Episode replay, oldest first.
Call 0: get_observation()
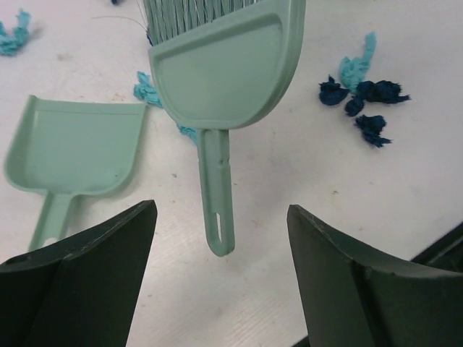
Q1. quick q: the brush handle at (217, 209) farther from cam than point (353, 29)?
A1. no

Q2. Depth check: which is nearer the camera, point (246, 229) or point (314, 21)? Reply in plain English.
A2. That's point (246, 229).

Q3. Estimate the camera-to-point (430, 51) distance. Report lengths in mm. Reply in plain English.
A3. It's roughly 394 millimeters from the lens.

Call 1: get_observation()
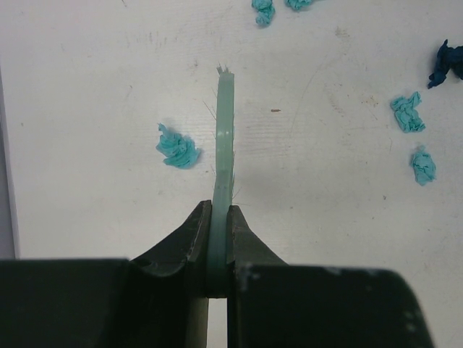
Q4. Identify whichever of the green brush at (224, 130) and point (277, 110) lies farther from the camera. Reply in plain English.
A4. That's point (277, 110).

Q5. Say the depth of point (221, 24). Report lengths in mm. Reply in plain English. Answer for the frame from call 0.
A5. 131 millimeters, roughly.

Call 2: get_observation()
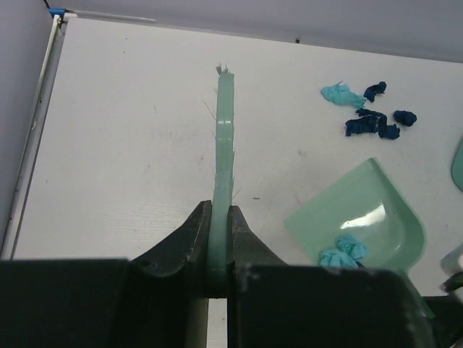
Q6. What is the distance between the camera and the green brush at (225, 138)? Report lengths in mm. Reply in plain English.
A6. I'd say 167 millimeters.

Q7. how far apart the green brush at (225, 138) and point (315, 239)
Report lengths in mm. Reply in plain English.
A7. Estimated: 235 millimeters.

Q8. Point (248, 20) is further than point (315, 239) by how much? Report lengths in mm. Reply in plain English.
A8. About 247 millimeters.

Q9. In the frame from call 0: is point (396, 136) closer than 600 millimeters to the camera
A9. yes

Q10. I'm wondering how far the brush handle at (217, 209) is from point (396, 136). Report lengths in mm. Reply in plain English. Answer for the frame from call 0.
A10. About 292 millimeters.

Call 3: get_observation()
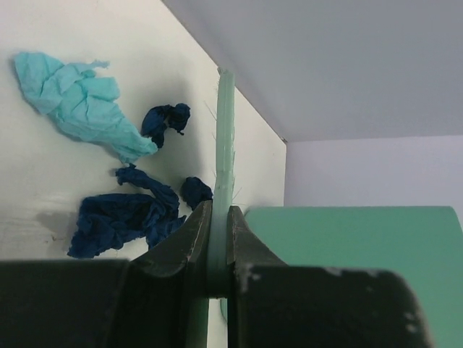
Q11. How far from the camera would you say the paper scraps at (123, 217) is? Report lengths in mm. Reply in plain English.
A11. It's roughly 192 millimeters from the lens.

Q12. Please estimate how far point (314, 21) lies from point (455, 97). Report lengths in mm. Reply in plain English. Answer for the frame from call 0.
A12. Approximately 216 millimeters.

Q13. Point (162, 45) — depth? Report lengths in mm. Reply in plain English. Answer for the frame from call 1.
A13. Its depth is about 386 millimeters.

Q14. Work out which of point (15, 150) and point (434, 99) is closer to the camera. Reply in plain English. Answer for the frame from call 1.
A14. That would be point (434, 99).

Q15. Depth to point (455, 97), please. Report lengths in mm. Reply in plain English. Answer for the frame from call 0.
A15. Looks like 375 millimeters.

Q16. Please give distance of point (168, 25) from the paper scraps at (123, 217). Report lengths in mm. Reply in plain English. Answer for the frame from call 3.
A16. Estimated: 178 millimeters.

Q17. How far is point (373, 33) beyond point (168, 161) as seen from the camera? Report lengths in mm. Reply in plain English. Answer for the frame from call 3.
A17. It's 40 millimeters deeper.

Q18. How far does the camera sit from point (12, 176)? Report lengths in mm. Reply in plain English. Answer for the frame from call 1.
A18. Looks like 419 millimeters.

